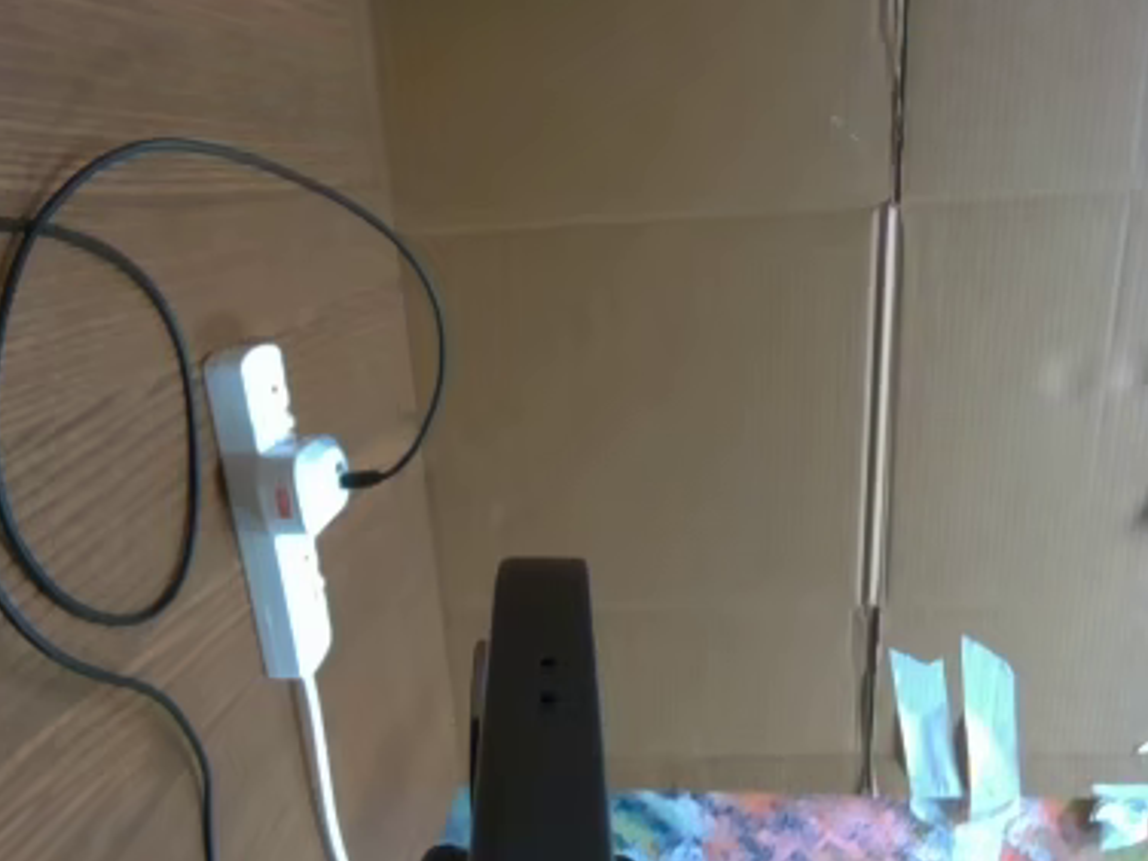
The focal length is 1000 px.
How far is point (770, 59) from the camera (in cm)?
82.2
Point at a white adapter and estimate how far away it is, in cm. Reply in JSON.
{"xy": [282, 468], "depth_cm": 56.3}
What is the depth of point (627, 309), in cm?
91.1
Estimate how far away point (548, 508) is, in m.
0.994
